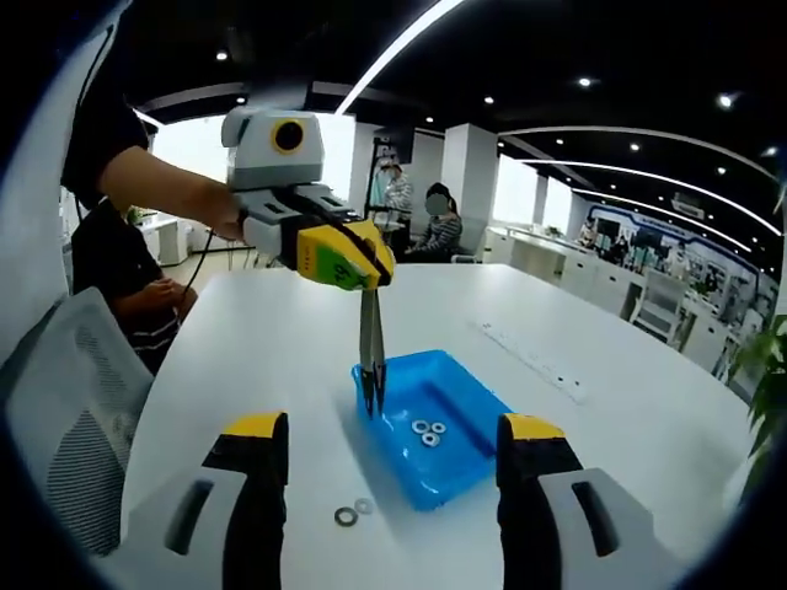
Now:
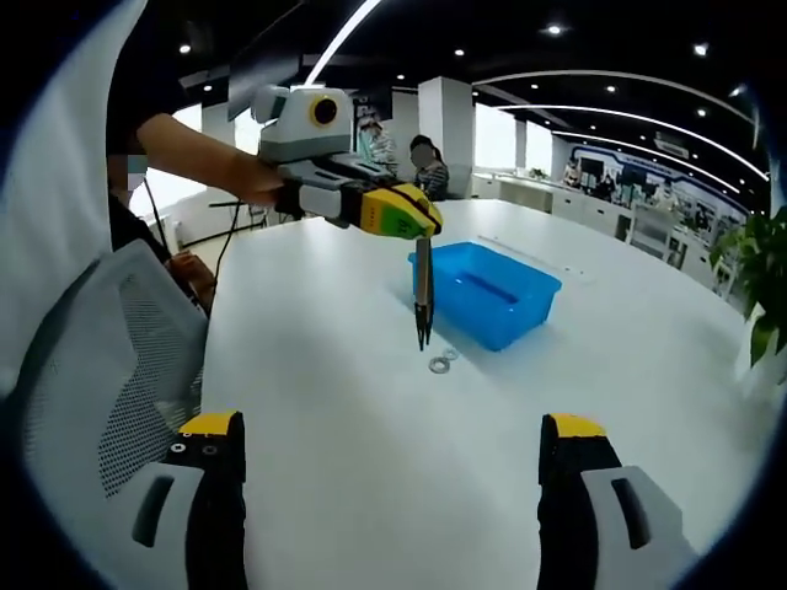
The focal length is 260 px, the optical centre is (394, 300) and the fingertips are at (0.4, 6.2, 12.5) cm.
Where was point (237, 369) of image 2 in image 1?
[163, 449]
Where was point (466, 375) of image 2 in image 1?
[374, 536]
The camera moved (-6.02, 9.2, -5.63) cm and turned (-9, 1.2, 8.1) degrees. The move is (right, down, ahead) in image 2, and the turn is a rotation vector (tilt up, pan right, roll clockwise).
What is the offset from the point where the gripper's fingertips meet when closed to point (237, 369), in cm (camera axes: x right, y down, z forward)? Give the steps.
In image 1: (163, 449)
Lens distortion: too large to triangulate
Depth: about 22.4 cm
Right of the camera: about -16.0 cm
Down from the camera: about 7.1 cm
From the fingertips = (right, down, depth) - fingertips = (-16.0, 7.1, 22.4) - (0.4, 6.2, 12.5) = (-16.4, 0.9, 9.9) cm
Would the fingertips close on that exact spot? no
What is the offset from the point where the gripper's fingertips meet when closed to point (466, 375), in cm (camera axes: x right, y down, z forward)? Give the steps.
In image 1: (374, 536)
Lens distortion: too large to triangulate
Depth: about 22.1 cm
Right of the camera: about 6.5 cm
Down from the camera: about 6.8 cm
From the fingertips = (right, down, depth) - fingertips = (6.5, 6.8, 22.1) - (0.4, 6.2, 12.5) = (6.1, 0.6, 9.6) cm
Would the fingertips close on that exact spot? no
